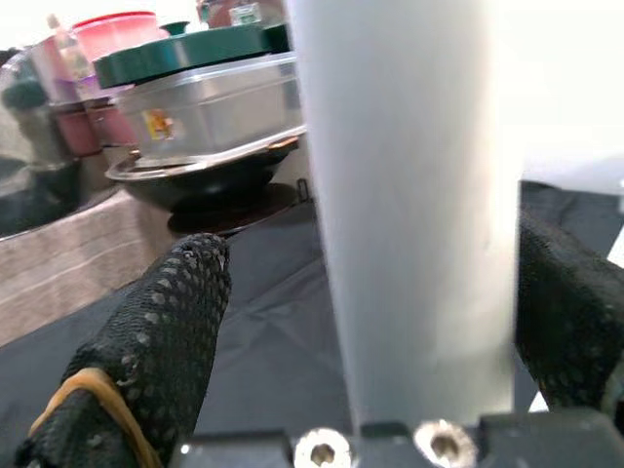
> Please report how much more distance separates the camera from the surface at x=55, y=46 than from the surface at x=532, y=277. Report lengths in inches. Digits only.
32.7
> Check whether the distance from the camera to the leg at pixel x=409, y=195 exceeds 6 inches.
Nope
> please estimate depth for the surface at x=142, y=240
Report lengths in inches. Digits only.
38.3
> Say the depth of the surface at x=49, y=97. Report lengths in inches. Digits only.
34.3
